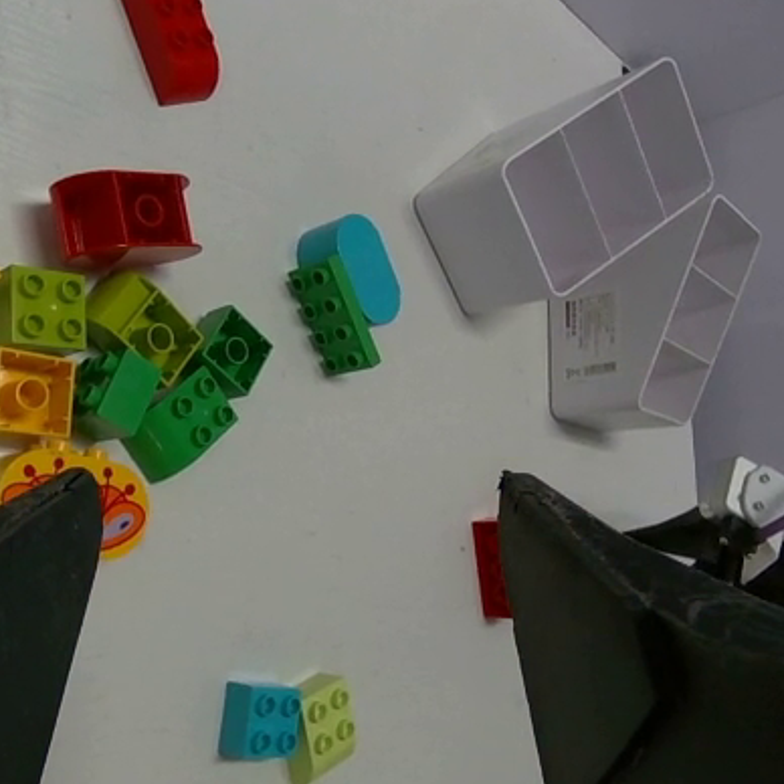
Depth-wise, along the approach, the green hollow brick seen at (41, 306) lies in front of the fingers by 0.145 m.
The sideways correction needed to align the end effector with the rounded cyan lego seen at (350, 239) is 0.018 m right.
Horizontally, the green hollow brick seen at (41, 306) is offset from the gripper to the left.
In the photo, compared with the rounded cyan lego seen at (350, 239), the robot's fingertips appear lower.
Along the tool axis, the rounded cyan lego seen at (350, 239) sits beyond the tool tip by 0.258 m.
